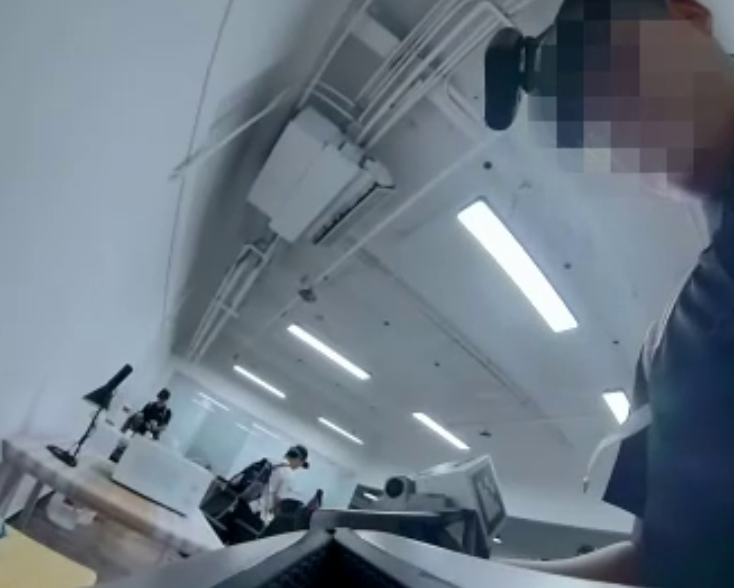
**Question:** What's the camera depth reading for the ceiling strip lights @ (515, 265)? Tell me briefly.
**Answer:** About 2.16 metres from the camera.

